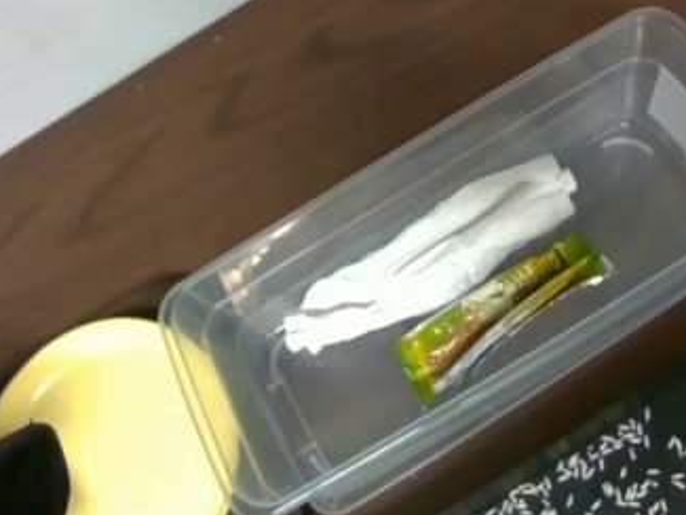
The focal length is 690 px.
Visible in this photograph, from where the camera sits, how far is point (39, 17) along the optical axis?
496 mm

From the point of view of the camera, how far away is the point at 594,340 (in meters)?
0.387

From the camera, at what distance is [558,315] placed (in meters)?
0.397

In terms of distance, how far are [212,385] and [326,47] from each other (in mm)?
281

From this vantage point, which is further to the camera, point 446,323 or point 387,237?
point 387,237

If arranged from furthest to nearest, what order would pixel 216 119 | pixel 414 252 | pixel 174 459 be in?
pixel 216 119 → pixel 174 459 → pixel 414 252

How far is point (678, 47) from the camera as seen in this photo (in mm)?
342

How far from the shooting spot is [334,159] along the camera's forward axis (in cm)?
49.1

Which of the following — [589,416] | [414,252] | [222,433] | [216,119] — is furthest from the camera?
[216,119]

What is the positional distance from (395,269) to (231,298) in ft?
0.334

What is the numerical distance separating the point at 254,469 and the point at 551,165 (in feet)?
0.803

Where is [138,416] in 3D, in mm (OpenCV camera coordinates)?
(-135, 106, 470)

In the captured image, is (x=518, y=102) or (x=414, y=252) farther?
(x=414, y=252)

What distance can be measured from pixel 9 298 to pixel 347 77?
30.3cm

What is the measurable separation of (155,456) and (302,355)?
0.118m

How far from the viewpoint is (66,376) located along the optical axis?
48.8 cm

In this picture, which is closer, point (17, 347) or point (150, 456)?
point (150, 456)

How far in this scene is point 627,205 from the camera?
16.18 inches

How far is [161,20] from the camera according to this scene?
1.779ft

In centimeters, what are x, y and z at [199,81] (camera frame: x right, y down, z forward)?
(-11.3, -14.0, 55.0)

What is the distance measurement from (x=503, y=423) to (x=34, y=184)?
408 mm

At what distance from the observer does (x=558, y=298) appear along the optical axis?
392 millimetres

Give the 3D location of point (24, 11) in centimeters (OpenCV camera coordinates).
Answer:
(-22.1, -17.2, 48.9)
